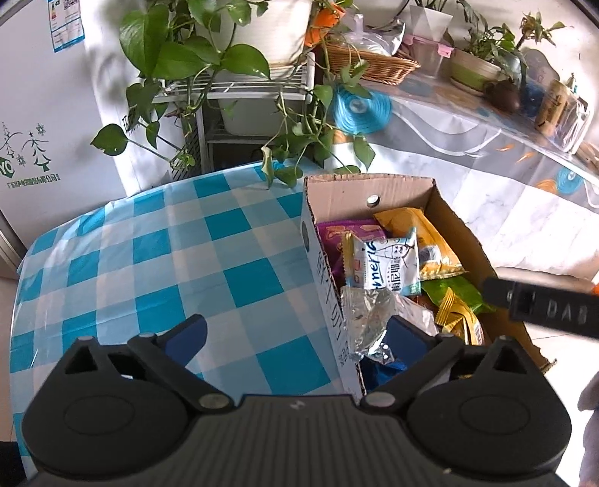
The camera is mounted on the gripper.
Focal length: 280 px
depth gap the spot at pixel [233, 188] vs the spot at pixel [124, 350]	37.4 cm.
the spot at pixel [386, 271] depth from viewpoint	25.3 cm.
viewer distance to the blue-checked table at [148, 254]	33.7 cm.
